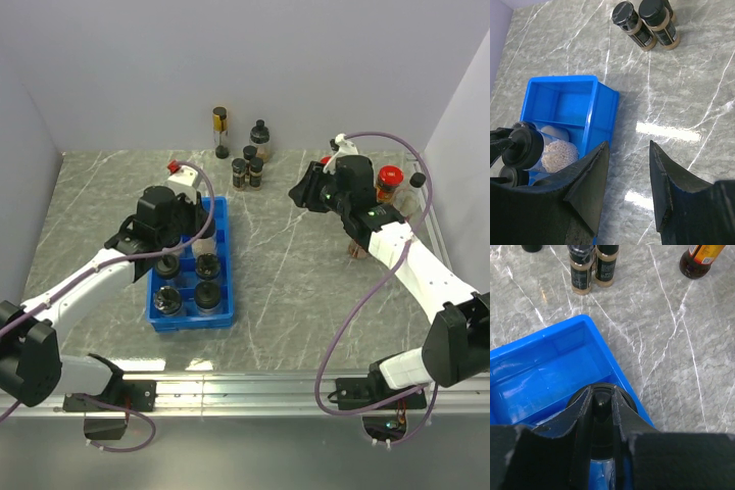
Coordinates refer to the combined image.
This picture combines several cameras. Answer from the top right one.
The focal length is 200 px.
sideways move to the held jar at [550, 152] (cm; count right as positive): -13
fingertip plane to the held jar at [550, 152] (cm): 8
